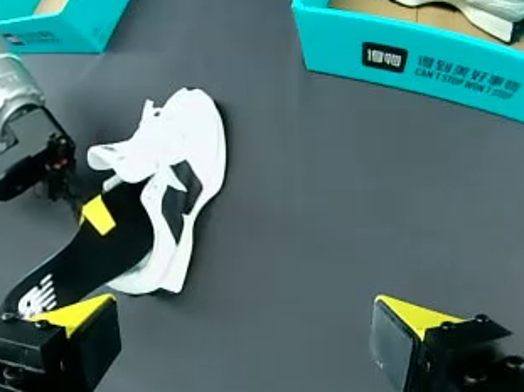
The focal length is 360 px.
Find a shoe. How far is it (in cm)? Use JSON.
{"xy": [177, 150], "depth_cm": 43.4}
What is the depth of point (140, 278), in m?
0.398
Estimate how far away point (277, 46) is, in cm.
52.0
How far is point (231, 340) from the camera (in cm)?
43.2
